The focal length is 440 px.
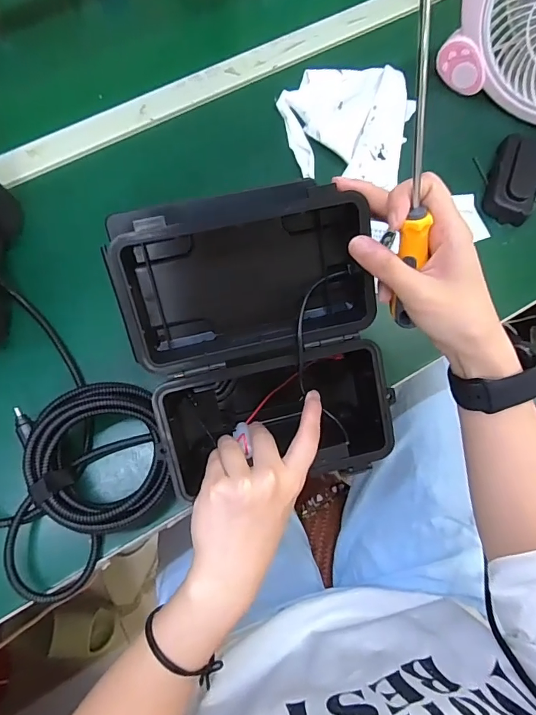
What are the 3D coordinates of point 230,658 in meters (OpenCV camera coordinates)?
(-0.038, 0.308, 0.455)

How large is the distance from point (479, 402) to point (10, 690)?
1.01 meters

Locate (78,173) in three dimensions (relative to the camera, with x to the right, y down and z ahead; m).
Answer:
(-0.209, -0.203, 0.483)

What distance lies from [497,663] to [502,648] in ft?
0.05

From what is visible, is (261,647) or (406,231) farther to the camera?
(261,647)

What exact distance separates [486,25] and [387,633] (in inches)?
24.70

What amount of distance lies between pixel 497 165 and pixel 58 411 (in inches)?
20.74

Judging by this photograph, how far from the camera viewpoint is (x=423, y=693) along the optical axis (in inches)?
12.52

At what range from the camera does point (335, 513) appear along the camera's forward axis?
63.0cm

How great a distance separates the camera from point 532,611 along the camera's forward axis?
0.32 meters

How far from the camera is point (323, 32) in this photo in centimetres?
54.7

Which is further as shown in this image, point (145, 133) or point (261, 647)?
point (145, 133)

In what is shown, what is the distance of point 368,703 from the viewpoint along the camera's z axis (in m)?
0.32

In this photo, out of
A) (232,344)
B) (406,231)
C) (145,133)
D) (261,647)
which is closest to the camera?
(406,231)

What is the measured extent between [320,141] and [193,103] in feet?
0.52

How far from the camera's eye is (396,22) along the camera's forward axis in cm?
55.0

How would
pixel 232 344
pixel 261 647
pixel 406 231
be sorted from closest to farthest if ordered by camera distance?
pixel 406 231 → pixel 232 344 → pixel 261 647

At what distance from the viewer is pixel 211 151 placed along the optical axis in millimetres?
509

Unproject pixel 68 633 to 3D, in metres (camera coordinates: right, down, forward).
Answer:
(-0.419, 0.580, 0.933)

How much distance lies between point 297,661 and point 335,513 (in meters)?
0.23

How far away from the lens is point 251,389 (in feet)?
1.50

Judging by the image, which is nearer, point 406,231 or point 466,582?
point 406,231

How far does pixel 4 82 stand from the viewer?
2.076ft
